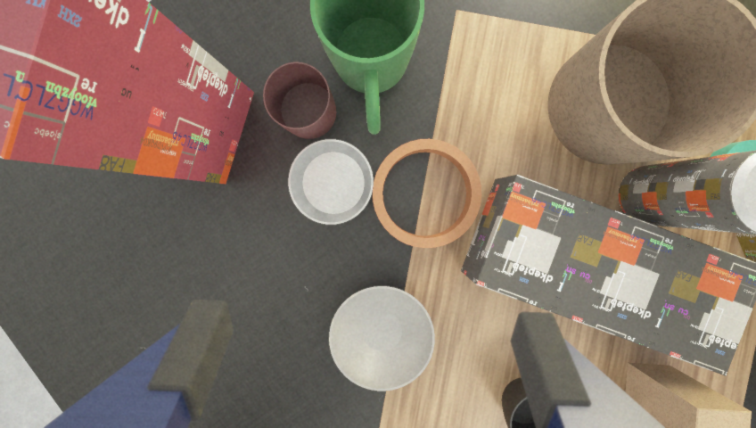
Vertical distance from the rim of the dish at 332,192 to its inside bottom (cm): 2.0
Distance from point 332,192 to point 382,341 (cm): 14.3
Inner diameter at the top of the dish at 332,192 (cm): 6.9
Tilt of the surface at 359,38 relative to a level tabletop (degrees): 0
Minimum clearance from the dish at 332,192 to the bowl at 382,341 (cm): 6.0
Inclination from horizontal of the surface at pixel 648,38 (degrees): 88
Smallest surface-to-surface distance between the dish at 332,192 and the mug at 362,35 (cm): 2.0
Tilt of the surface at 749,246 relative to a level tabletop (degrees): 90
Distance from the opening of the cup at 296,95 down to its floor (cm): 5.2
